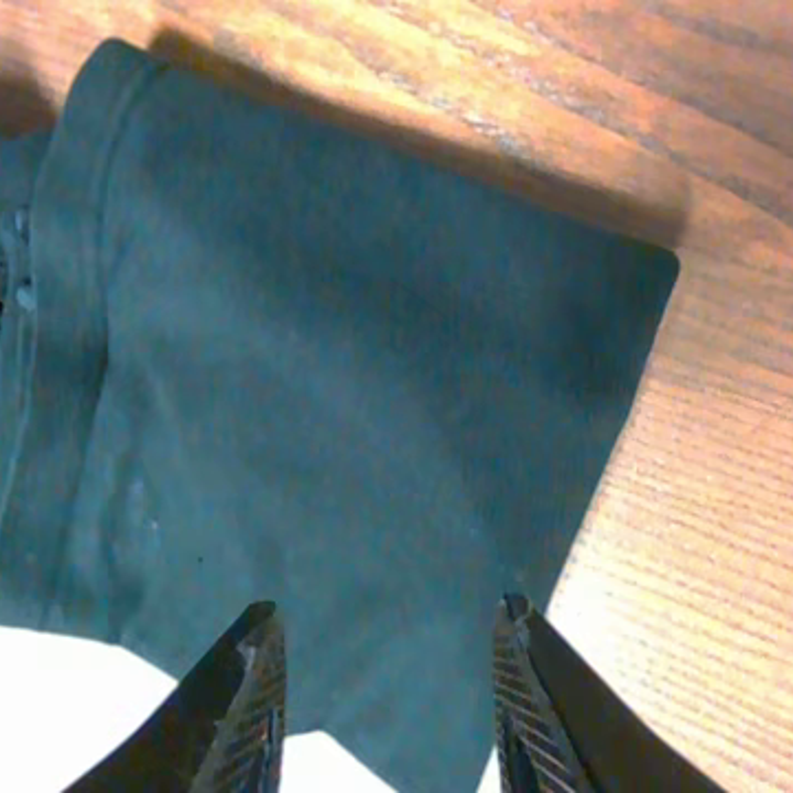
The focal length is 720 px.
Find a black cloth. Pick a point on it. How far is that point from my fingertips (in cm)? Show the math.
Where the fingertips would meet: pixel (381, 656), depth ≈ 9.5 cm
Black cloth: pixel (205, 360), depth ≈ 21.1 cm
Ahead = object depth − fingertip depth = 21.1 − 9.5 = 11.6 cm
Right of the fingertips ≈ -5.2 cm
Down from the fingertips ≈ -4.5 cm
Straight-line distance = √(ahead² + right² + down²) = √(11.6² + (-5.2)² + (-4.5)²) = 13.5 cm
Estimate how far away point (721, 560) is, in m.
0.205
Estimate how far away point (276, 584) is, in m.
0.222
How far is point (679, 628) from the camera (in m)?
0.209
